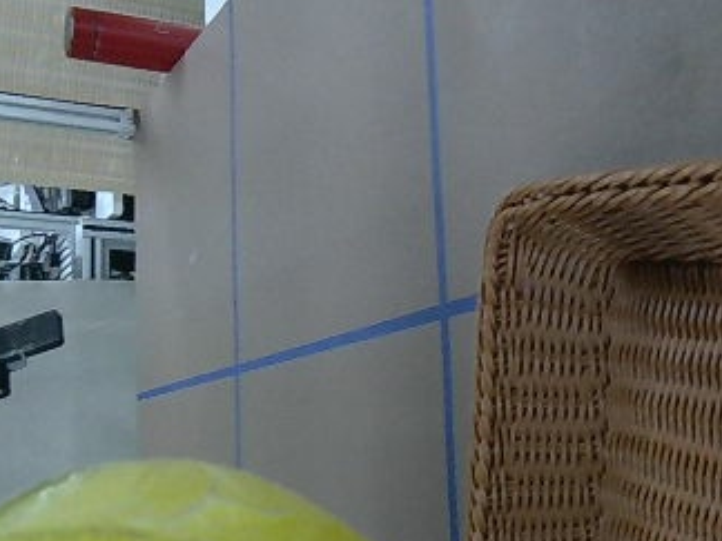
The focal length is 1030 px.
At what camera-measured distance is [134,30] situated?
1285 mm

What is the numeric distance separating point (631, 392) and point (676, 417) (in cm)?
3.0

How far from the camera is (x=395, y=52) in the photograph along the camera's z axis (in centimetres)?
76.7

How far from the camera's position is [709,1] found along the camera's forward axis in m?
0.490

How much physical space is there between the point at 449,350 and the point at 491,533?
7.05 inches

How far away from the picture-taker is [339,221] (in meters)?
0.837

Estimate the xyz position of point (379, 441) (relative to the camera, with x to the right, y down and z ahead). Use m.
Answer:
(0.014, 0.127, 0.756)

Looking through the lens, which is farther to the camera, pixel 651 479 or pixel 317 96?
pixel 317 96

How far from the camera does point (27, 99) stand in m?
1.354

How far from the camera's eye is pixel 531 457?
20.50 inches

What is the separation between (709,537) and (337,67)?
524 mm

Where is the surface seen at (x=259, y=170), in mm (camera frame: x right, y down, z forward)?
(-99, -97, 1004)

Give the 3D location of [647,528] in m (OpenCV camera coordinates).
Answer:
(0.136, 0.123, 0.488)

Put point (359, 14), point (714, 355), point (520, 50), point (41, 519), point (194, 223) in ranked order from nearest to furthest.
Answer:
point (41, 519) < point (714, 355) < point (520, 50) < point (359, 14) < point (194, 223)

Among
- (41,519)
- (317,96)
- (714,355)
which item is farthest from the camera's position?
(317,96)

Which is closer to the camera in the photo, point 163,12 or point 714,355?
point 714,355

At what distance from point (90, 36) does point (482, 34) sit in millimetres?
742

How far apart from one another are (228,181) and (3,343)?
518 millimetres

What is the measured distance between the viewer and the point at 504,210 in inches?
20.01

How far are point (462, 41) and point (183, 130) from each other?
0.629m

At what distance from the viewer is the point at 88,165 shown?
1920 mm

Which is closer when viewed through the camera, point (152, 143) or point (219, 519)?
point (219, 519)

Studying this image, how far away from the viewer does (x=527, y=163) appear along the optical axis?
0.611 meters
